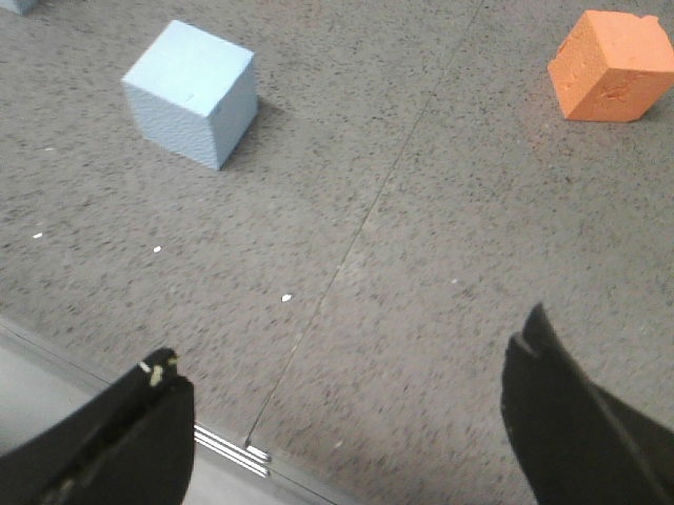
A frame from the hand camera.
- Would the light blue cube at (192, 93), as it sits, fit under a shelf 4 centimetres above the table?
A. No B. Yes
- A. No
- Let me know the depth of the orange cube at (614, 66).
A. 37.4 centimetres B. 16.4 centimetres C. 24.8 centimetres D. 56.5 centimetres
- A. 37.4 centimetres
